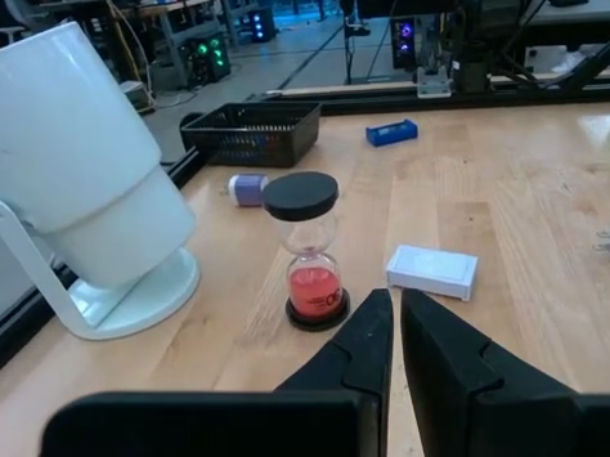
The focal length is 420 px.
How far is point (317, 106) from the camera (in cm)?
56.1
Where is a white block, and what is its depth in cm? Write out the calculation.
Position in the image: (434, 270)
Opposite edges: (389, 262), (472, 279)
Span in pixels = √((472 - 389)² + (279 - 262)²) = 85 px
Real span ≈ 6.1 cm
Depth = focal length · real span / span in pixels = 420 · 6.1 / 85 = 30.1 cm
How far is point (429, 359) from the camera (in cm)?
7.9
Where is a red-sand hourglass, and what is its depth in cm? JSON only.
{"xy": [300, 195], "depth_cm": 24.1}
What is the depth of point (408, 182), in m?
0.450
